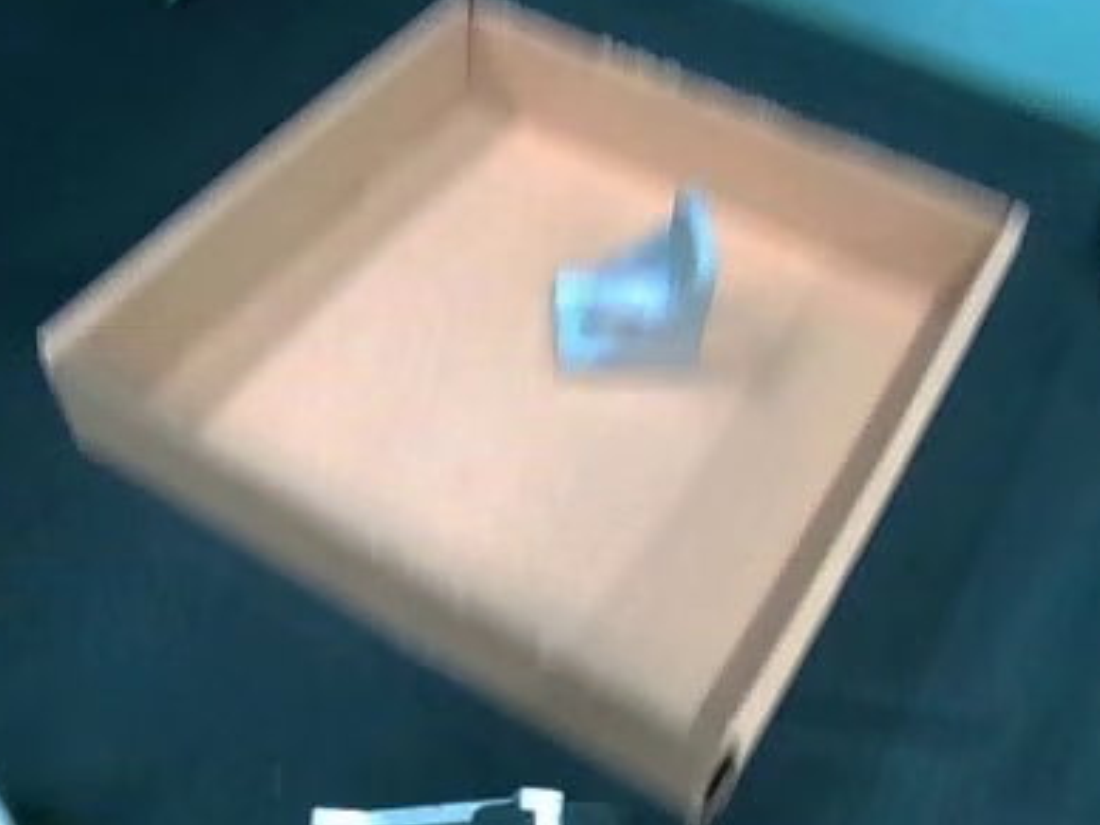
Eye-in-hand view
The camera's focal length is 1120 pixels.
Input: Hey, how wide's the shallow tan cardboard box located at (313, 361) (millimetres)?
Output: 204
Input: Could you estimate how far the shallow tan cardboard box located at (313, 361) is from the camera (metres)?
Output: 0.338
